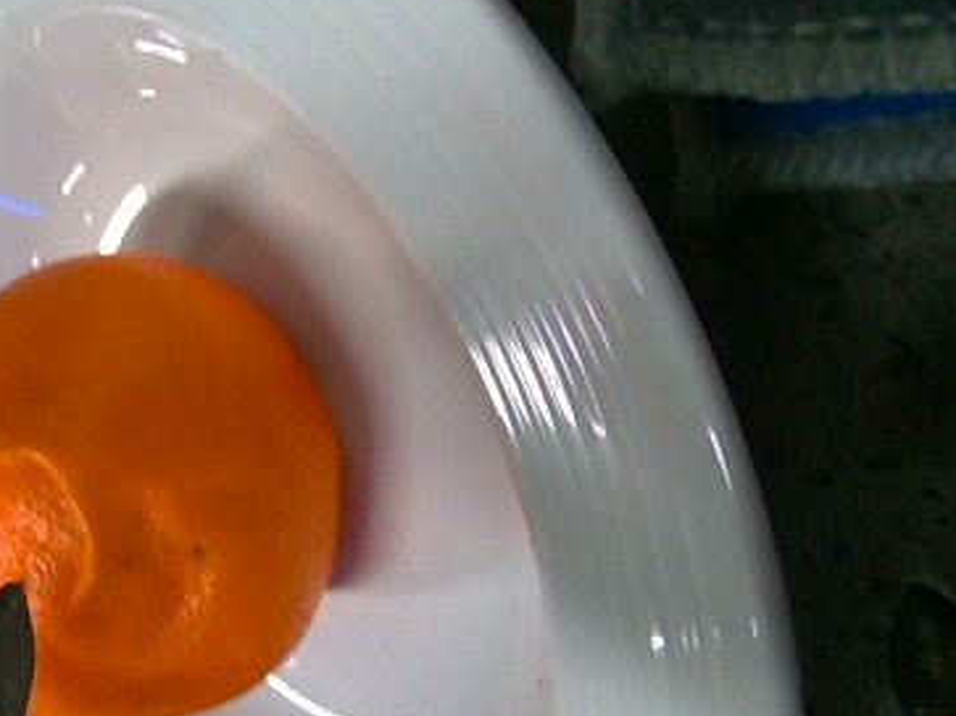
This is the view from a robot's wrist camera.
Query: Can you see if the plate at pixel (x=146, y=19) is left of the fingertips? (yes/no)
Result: yes
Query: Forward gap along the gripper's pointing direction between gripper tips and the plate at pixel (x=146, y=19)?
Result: 0.07 metres
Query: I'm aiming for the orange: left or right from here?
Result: left
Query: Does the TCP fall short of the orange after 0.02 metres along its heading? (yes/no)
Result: yes
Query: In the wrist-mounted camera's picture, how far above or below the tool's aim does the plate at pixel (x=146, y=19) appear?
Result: up 0.04 metres
